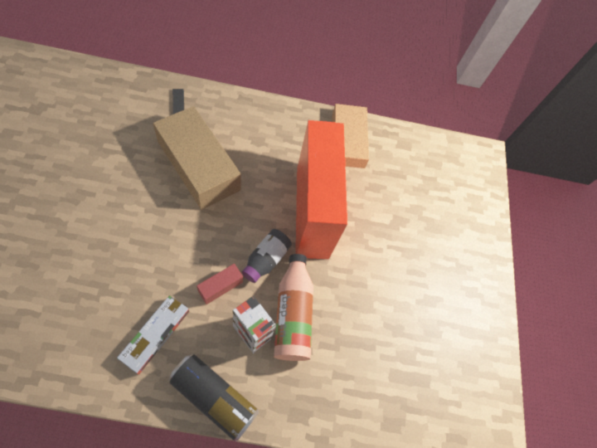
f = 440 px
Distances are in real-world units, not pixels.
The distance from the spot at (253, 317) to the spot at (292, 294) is 0.096 m.
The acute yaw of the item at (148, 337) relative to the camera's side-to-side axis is 57°.
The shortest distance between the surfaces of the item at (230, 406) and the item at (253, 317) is 0.060 m.
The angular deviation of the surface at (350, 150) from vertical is 90°.
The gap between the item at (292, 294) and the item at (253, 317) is 0.006 m.
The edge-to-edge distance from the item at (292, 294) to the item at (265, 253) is 0.010 m.
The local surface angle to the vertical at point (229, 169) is 90°.
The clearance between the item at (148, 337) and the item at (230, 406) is 0.046 m.
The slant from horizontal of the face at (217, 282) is 0°.
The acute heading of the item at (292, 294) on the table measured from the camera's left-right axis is 87°.
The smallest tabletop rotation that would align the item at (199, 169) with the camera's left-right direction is 56°.
